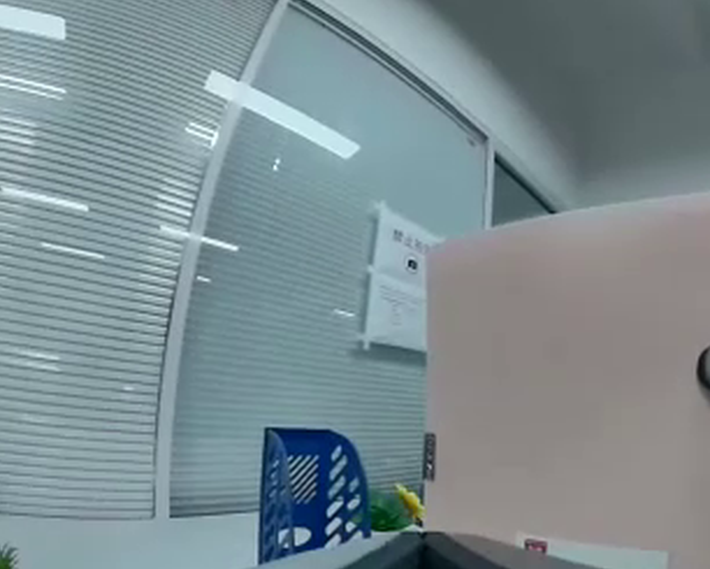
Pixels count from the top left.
(1) Between the point at (692, 117) and the point at (650, 228), which is nearer the lens?
A) the point at (692, 117) B) the point at (650, 228)
Solution: B)
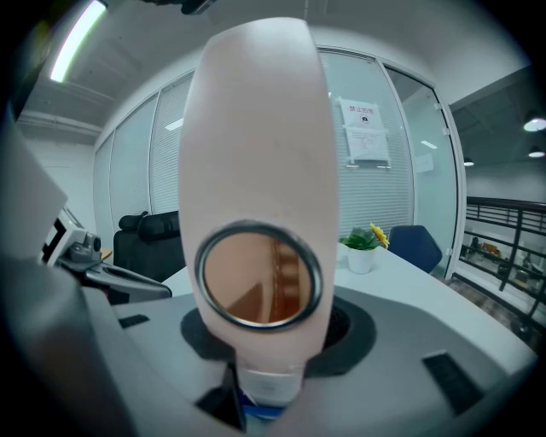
(2) Between the point at (169, 160) and the point at (372, 276), which is nearer the lens?
A) the point at (169, 160) B) the point at (372, 276)
Solution: B)
